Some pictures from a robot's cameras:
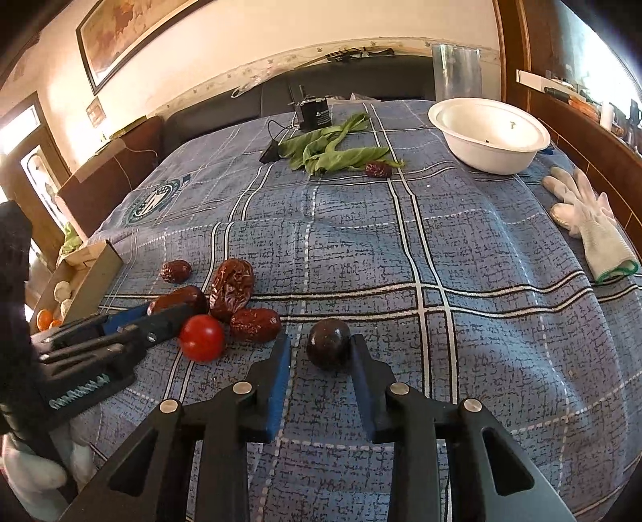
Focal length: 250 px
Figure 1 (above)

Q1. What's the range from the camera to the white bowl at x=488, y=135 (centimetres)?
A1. 22.0 cm

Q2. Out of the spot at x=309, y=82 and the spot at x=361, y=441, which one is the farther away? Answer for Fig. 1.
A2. the spot at x=309, y=82

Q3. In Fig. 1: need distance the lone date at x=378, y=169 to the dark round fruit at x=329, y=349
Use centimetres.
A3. 18.5 cm

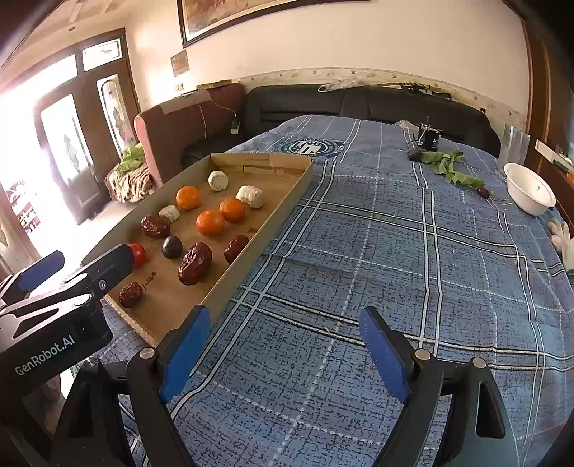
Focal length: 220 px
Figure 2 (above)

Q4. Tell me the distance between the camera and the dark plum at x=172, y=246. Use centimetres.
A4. 21.7 cm

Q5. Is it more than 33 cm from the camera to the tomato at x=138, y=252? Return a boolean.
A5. false

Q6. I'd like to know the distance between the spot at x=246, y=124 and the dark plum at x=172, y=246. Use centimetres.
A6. 160.7 cm

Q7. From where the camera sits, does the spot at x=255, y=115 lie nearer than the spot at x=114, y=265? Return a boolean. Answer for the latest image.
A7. false

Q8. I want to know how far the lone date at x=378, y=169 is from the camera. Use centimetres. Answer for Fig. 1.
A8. 22.0 cm

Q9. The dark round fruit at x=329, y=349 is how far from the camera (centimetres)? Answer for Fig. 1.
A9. 11.2 cm

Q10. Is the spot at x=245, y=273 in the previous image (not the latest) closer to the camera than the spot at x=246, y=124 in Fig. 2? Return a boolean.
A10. true

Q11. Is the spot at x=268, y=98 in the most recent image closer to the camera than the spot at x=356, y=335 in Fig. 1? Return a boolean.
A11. false

